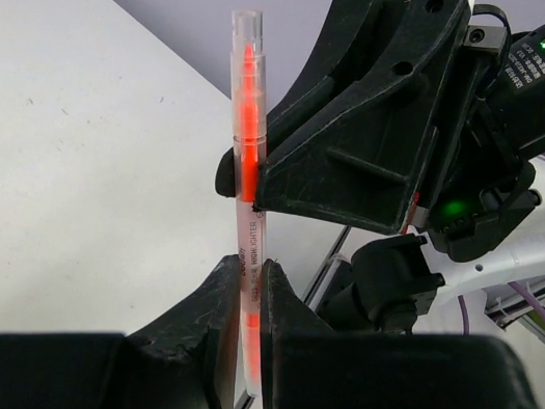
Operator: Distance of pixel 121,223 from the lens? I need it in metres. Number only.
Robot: 0.440
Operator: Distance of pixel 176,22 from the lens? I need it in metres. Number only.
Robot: 0.726
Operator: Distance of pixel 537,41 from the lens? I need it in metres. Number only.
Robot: 0.229
